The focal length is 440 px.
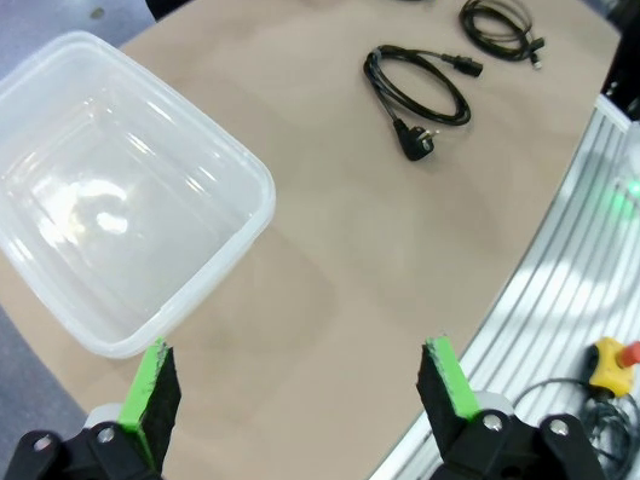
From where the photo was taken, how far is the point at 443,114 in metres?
0.572

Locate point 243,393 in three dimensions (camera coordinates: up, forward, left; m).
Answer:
(-0.149, 0.403, 0.073)

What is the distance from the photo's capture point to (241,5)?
60.3 centimetres

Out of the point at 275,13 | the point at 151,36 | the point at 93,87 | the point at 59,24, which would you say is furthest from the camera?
the point at 59,24

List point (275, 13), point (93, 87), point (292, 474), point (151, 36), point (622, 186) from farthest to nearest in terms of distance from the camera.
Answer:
point (622, 186)
point (275, 13)
point (151, 36)
point (93, 87)
point (292, 474)

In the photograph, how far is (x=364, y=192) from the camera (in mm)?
505

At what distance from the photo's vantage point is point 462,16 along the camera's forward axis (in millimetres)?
646

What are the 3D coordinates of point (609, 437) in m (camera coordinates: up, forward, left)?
(-0.331, 0.573, -0.494)

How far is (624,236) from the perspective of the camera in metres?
0.733

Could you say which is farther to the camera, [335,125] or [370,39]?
[370,39]

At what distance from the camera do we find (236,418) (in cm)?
39.3

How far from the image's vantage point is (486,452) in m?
0.089

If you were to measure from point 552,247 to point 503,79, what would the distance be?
0.298 m

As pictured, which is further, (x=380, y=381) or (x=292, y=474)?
(x=380, y=381)

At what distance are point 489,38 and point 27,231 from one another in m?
0.745

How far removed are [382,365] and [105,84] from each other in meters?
0.445

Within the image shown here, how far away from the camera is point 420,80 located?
1.935ft

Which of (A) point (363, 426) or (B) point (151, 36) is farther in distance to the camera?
(B) point (151, 36)

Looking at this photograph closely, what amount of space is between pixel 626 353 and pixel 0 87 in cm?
90.5

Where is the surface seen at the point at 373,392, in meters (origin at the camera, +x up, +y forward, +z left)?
(-0.153, 0.422, -0.055)

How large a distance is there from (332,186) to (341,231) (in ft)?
0.184

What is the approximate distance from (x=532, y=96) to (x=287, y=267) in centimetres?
48.5

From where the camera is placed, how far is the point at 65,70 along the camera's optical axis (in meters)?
0.419
